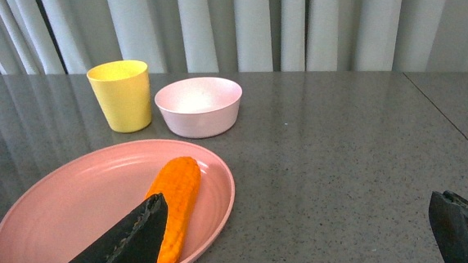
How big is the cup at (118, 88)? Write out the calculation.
Real size ≈ 10.2 cm
Edges: (115, 61), (125, 131)
Size in the image = sqrt((125 - 115)^2 + (131 - 61)^2) = 71 px
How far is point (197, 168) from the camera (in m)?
0.335
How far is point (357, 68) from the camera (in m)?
0.671
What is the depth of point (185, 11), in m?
0.593
